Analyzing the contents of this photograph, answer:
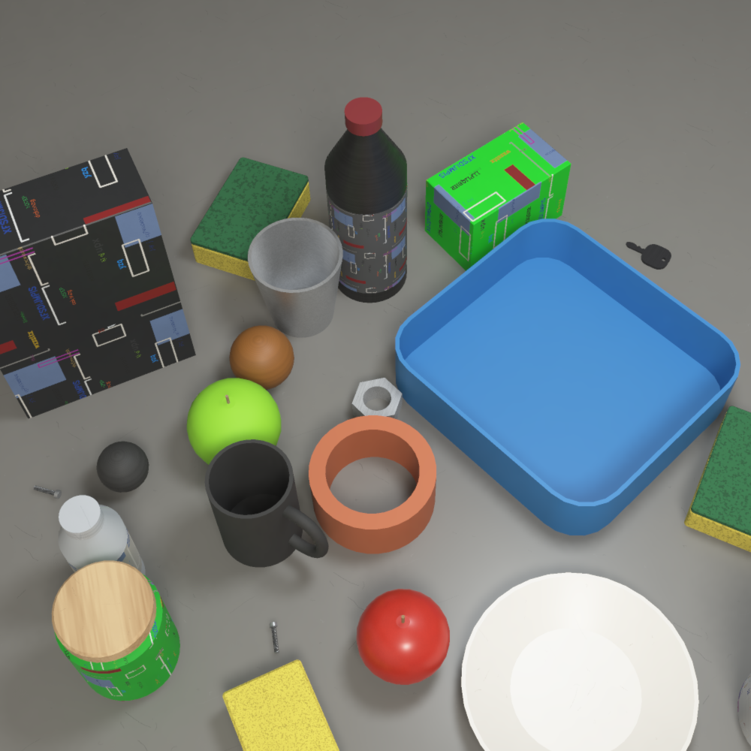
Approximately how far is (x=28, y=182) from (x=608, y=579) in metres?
0.542

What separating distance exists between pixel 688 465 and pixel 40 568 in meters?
0.546

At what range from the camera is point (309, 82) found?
1.211m

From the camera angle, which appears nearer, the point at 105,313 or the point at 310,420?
the point at 105,313

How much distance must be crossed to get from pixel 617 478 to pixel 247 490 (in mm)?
310

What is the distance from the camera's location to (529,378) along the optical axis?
3.290ft

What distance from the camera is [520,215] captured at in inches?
41.34

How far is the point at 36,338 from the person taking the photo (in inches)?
35.99

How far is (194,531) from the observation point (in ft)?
3.066

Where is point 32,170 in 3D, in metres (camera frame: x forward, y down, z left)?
(1.152, -0.209, 0.350)

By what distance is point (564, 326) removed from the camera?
3.385ft

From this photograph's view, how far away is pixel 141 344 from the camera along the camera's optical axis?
97.9 cm

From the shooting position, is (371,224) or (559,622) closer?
(559,622)

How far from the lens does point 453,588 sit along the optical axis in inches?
35.54

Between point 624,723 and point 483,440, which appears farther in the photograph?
point 483,440

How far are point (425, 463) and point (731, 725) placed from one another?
303 mm

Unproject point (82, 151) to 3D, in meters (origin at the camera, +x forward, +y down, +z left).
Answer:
(1.165, -0.232, 0.302)
